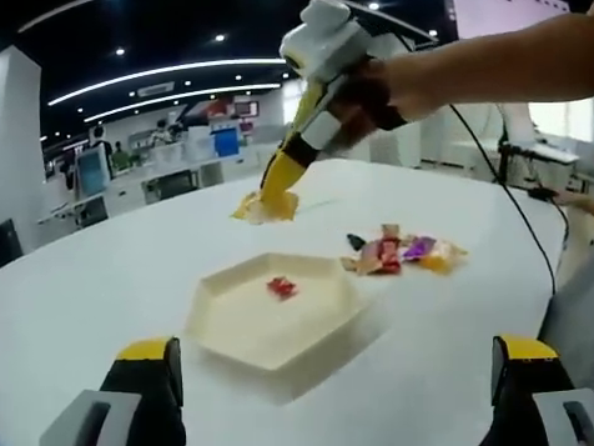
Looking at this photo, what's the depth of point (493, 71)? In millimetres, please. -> The camera is 161 millimetres from point (493, 71).
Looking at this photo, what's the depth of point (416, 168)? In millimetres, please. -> The camera is 4453 millimetres from point (416, 168).
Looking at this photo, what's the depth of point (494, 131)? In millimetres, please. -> The camera is 3337 millimetres from point (494, 131).
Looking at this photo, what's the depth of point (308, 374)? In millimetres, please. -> The camera is 226 millimetres from point (308, 374).
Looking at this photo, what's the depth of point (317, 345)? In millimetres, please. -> The camera is 225 millimetres from point (317, 345).
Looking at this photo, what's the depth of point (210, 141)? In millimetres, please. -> The camera is 2487 millimetres from point (210, 141).
